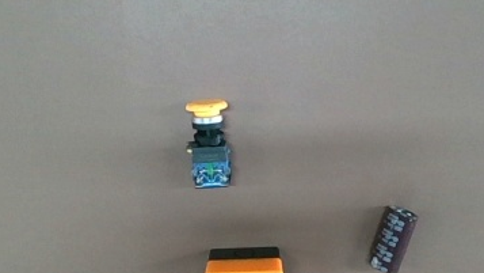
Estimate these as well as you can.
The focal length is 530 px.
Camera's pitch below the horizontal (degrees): 81 deg
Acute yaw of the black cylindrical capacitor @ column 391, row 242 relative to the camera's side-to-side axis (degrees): 72 deg
